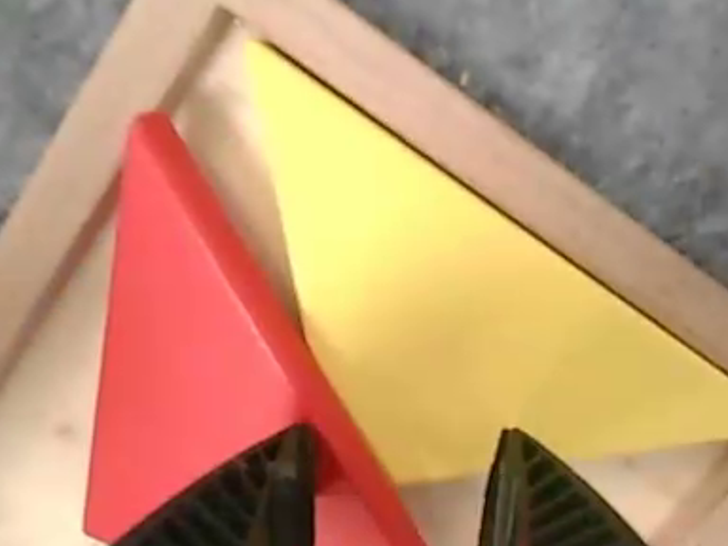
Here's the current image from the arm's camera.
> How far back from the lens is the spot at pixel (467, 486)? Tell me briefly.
Estimated at 14.2cm.
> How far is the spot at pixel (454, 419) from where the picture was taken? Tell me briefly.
The depth is 13.1cm.
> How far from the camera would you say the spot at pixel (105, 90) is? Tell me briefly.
Maybe 12.2cm.
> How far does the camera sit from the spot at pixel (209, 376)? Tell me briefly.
Approximately 12.9cm.
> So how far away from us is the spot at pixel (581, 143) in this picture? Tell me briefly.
It's 13.0cm away.
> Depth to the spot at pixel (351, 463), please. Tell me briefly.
About 12.8cm.
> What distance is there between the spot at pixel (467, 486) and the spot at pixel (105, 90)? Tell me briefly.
Around 8.4cm.
